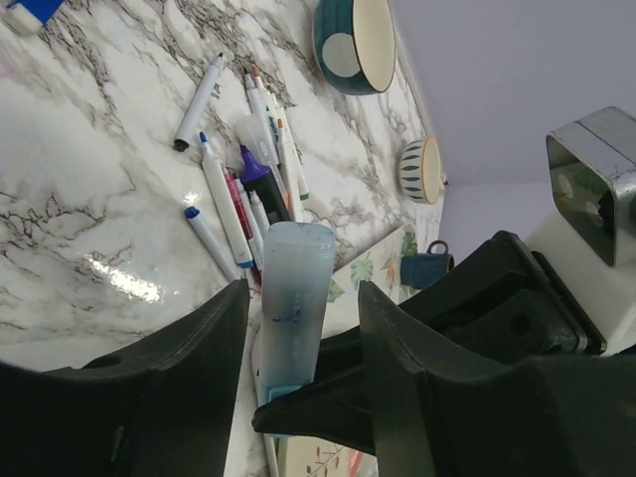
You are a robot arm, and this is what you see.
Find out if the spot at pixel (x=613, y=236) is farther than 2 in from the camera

yes

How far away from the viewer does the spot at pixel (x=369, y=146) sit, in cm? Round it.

approximately 54 cm

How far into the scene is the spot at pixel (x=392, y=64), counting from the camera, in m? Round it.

approximately 0.44 m

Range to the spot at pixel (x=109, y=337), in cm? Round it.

approximately 23 cm

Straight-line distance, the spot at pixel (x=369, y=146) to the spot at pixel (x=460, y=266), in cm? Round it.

approximately 41 cm

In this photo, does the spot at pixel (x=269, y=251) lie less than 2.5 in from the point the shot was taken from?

no

